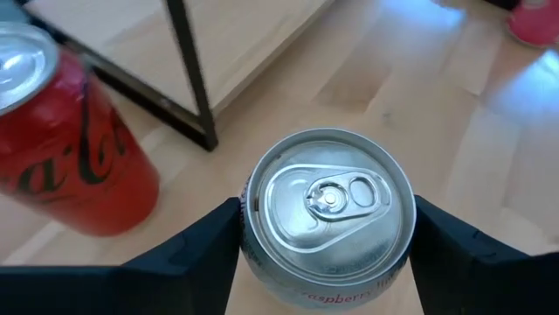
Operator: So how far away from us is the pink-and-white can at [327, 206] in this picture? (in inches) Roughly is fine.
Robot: 3
